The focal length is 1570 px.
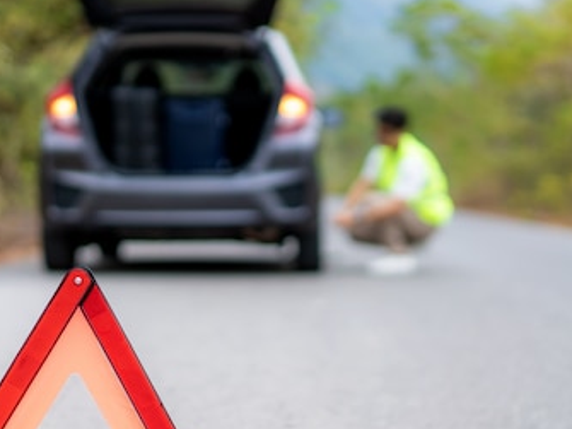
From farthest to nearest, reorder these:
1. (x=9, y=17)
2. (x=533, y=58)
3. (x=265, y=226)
(x=533, y=58) → (x=9, y=17) → (x=265, y=226)

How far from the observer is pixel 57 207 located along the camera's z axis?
12.2 m

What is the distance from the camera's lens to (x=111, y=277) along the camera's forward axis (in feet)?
42.4

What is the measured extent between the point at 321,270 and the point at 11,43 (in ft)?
22.5

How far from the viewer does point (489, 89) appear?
150 feet

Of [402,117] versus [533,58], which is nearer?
[402,117]

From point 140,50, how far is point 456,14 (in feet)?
95.6

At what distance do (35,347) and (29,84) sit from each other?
1429 cm

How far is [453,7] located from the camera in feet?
135

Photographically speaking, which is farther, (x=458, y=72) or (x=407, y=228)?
(x=458, y=72)

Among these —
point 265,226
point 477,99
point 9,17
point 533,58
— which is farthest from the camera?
point 477,99

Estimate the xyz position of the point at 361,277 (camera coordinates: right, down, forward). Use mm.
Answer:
(639, 537, 13315)

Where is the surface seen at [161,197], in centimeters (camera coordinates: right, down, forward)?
(-96, -13, 1203)

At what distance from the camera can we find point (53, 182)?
481 inches

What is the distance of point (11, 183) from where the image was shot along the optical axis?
731 inches

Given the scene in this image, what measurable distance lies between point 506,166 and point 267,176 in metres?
29.5

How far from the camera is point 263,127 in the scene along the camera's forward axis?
1306cm

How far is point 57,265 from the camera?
12.8 meters

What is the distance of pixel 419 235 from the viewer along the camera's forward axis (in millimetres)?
14164

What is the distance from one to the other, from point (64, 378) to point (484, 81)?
43730 millimetres

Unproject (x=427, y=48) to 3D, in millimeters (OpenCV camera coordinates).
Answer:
(4009, -4683, 44509)

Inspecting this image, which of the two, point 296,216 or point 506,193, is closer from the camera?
point 296,216

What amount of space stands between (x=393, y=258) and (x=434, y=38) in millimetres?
29722
